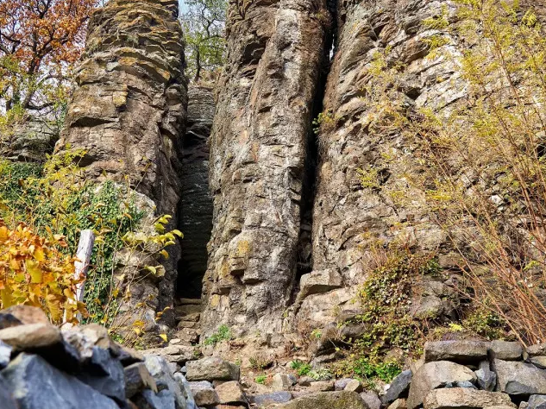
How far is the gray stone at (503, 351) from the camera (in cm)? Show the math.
Edges: (488, 348), (523, 352)
Real span ~ 30.2 cm
Span in pixels = sqrt((523 - 488)**2 + (352 - 348)**2) = 35 px
Focal length ~ 570 px
Distance from the camera = focal length * real span / span in pixels = 570 * 30.2 / 35 = 491.8 cm
